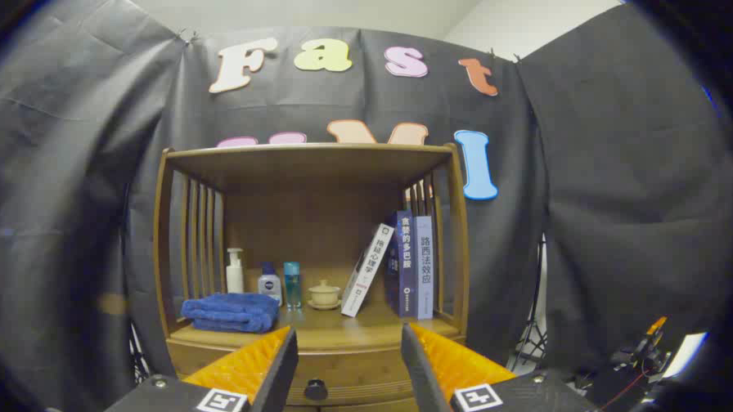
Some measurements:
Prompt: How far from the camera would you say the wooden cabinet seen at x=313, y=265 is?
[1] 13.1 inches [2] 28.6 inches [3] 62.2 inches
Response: [2] 28.6 inches

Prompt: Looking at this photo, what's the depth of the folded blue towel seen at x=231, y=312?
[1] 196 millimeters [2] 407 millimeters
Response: [2] 407 millimeters

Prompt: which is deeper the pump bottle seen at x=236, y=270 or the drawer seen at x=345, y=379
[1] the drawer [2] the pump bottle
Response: [2] the pump bottle

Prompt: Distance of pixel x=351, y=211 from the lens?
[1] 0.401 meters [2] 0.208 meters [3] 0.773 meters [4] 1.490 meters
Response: [3] 0.773 meters

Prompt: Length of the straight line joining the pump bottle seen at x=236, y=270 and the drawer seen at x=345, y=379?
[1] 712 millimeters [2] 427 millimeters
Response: [2] 427 millimeters

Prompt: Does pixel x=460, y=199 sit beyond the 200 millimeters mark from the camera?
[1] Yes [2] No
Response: [1] Yes

